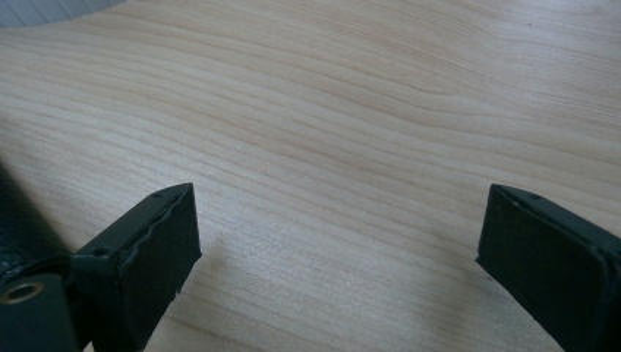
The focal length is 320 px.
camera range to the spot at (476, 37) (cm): 16
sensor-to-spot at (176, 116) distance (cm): 13
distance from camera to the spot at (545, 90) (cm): 14
